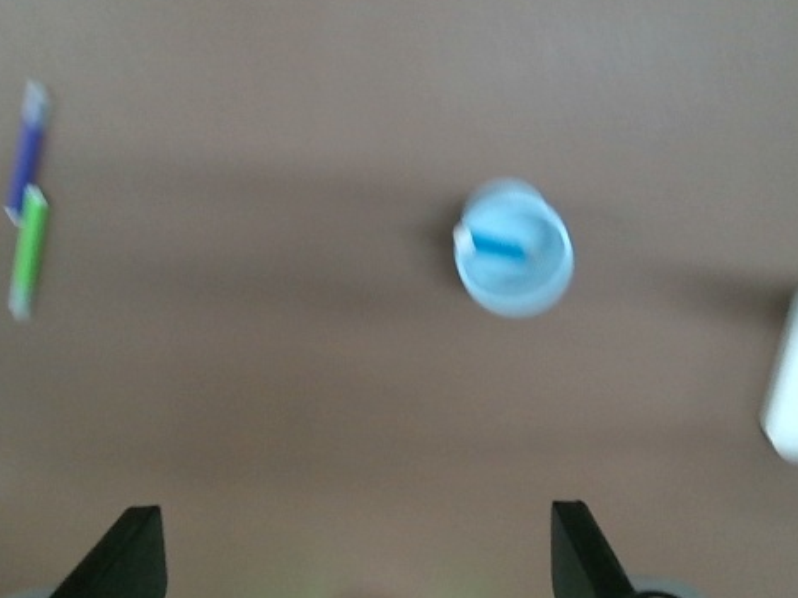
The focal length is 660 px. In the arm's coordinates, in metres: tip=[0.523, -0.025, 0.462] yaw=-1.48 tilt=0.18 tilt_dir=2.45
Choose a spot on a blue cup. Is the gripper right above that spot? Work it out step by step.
Blue cup: at (537, 285)
Where the gripper would land: (448, 220)
Offset right in the picture ~ 0.078 m
Offset up in the picture ~ -0.043 m
Picture right, in the arm's axes = (cos(yaw), sin(yaw)) = (cos(-1.48), sin(-1.48)) = (0.091, -0.996)
Picture up, in the arm's axes = (-sin(yaw), cos(yaw)) = (0.996, 0.091)
Move = offset right * picture right + offset up * picture up = 0.078 * (0.091, -0.996) + (-0.043) * (0.996, 0.091) = (-0.036, -0.082) m
New position = tip + move = (0.523, -0.025) + (-0.036, -0.082) = (0.487, -0.107) m
Distance to move = sqrt((-0.036)**2 + (-0.082)**2) = 0.090 m
Lined up (within 0.02 m)? 0.090 >= 0.02, so no
